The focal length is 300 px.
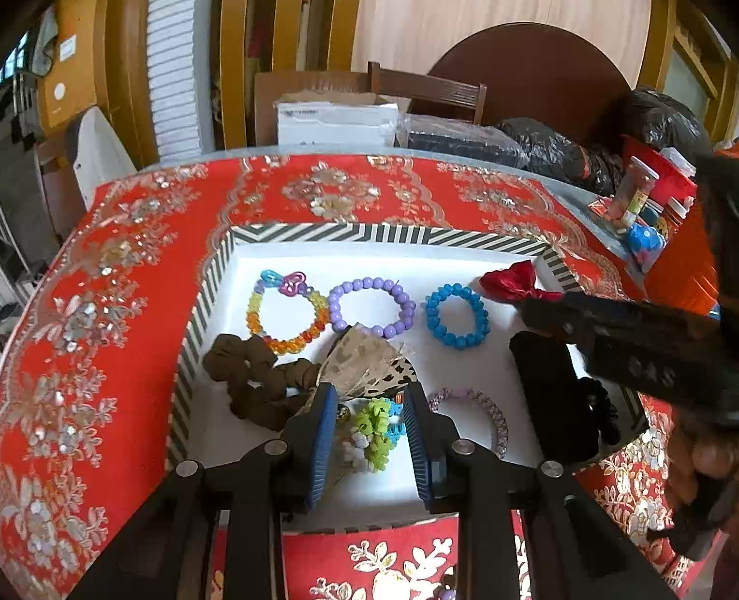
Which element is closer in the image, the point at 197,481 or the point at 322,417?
the point at 197,481

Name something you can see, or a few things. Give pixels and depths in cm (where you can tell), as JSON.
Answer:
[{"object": "green bracelet", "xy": [371, 432]}, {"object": "tray", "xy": [371, 234], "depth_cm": 26.1}]

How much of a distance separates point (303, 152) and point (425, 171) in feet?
0.68

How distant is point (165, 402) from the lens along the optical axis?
162mm

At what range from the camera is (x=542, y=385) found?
0.584 ft

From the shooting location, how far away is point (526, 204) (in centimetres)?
44.0

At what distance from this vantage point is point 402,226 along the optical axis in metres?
0.26

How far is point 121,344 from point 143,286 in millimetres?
68

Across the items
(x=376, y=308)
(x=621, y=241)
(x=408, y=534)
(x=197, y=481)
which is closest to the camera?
(x=197, y=481)

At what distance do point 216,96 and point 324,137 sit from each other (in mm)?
695

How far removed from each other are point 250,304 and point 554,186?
69.3cm

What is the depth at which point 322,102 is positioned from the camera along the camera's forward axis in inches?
20.17

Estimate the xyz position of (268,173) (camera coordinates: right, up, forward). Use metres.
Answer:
(-0.152, 0.192, 0.401)

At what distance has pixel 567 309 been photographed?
0.422ft

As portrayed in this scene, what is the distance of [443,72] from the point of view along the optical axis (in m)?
0.82

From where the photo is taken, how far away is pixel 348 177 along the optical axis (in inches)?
16.12

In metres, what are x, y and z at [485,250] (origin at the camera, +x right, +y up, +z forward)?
(0.119, 0.051, 0.286)

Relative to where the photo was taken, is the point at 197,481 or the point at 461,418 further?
the point at 461,418
